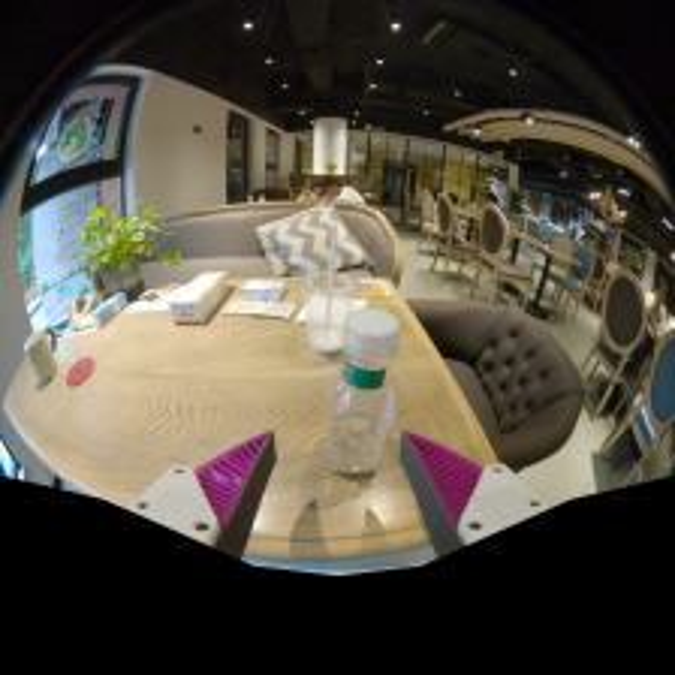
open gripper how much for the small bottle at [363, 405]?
1.9 in

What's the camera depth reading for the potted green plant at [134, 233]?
19.7 in

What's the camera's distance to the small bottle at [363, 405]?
7.7 in

